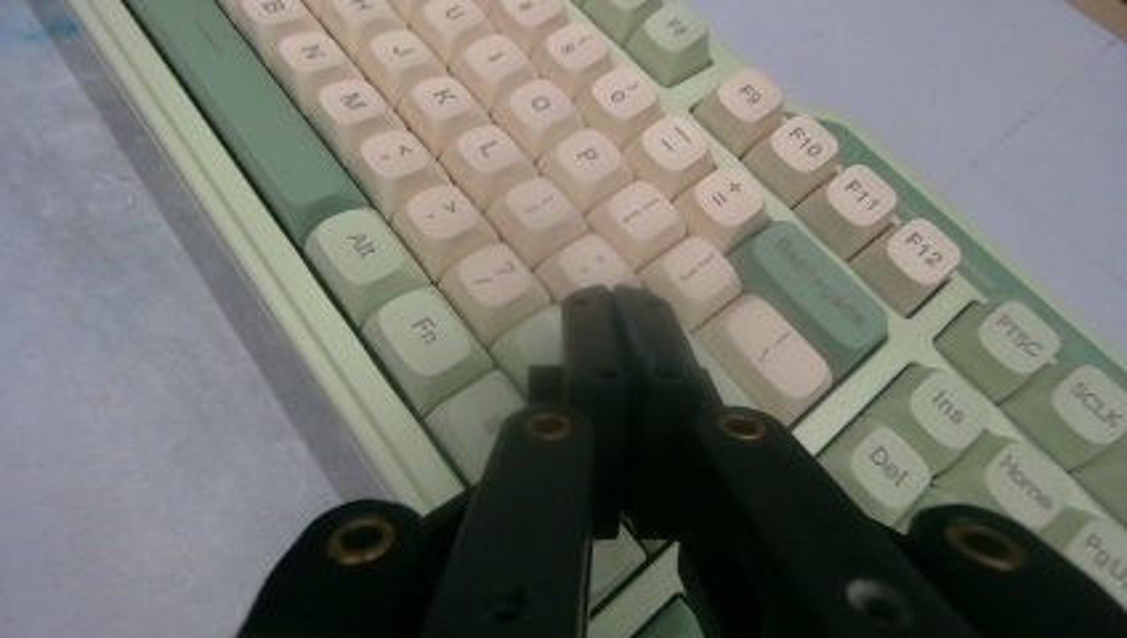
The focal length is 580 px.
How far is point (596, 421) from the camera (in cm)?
7.8
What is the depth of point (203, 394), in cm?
12.7
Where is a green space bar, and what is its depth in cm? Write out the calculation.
Position in the image: (296, 174)
Opposite edges: (214, 126), (275, 83)
Apparent size = √((275 − 214)² + (126 − 83)²) = 75 px
Physical size ≈ 1.7 cm
Distance from the camera = focal length × physical size ÷ apparent size = 580 × 1.7 ÷ 75 = 13.1 cm
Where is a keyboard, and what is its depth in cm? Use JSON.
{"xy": [453, 160], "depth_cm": 13.4}
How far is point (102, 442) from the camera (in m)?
0.119
